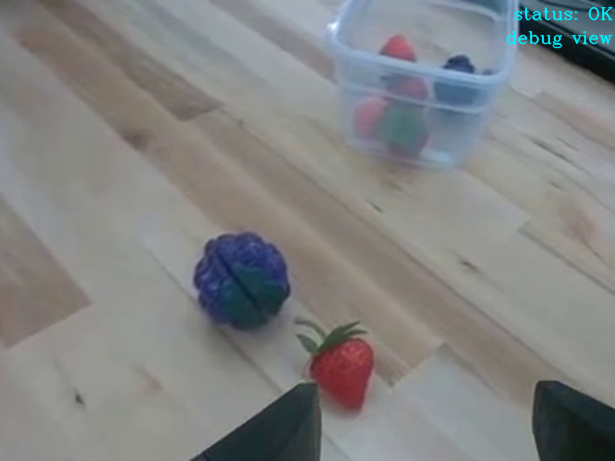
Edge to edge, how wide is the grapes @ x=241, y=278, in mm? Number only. 47
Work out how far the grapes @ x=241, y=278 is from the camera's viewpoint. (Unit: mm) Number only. 274
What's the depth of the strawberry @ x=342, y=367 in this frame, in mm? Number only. 269
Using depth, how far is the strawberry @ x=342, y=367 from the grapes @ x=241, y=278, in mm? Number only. 66
